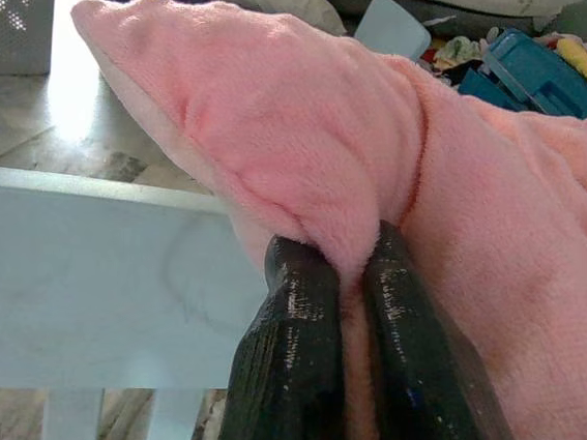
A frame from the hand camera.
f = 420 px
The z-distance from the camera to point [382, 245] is 8.1 centimeters.
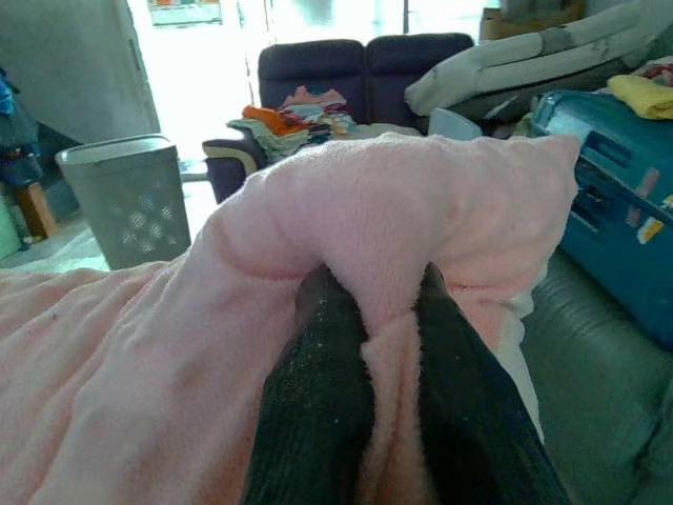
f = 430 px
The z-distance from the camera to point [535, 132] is 100.8 centimeters.
